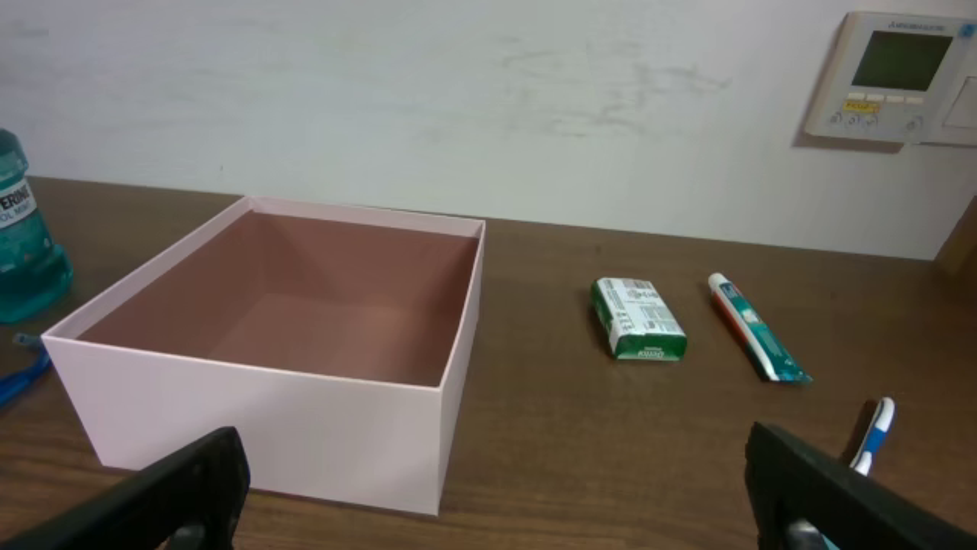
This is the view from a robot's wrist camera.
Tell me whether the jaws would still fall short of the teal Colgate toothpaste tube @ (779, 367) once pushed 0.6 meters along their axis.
no

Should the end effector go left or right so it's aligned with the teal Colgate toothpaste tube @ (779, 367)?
right

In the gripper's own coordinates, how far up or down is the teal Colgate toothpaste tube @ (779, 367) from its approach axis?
down by 0.157 meters

